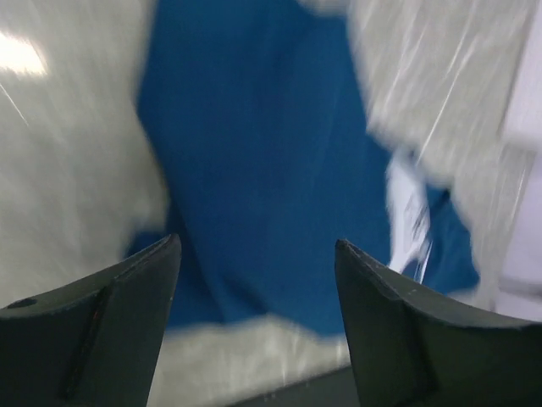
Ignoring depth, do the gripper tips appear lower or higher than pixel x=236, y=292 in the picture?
Higher
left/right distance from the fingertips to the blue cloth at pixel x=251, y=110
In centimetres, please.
Left: 1.1 centimeters
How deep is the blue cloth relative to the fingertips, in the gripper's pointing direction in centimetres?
Approximately 14.8 centimeters
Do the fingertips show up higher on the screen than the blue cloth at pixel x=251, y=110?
No
